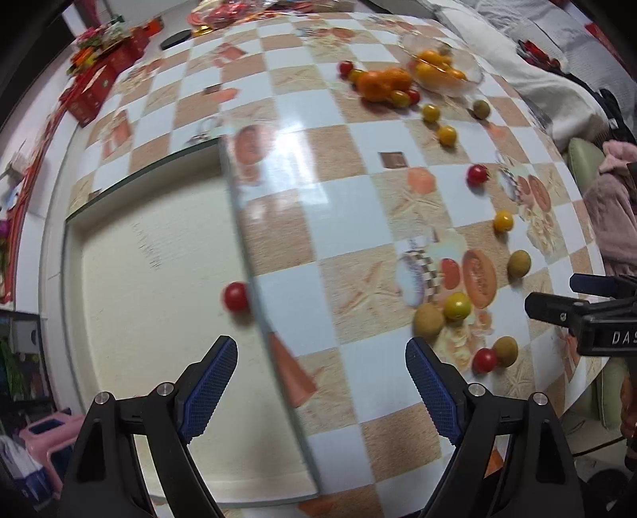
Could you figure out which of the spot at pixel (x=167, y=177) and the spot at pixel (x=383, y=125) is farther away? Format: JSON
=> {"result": "spot at pixel (x=383, y=125)"}
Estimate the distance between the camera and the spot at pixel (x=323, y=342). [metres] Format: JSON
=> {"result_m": 0.173}
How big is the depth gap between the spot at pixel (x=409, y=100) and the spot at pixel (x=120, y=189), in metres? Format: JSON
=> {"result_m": 0.042}
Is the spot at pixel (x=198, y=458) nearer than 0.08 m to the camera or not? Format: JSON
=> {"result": false}
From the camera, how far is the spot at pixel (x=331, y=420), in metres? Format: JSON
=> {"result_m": 0.161}
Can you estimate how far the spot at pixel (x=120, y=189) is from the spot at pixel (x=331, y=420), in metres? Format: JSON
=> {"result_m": 0.275}
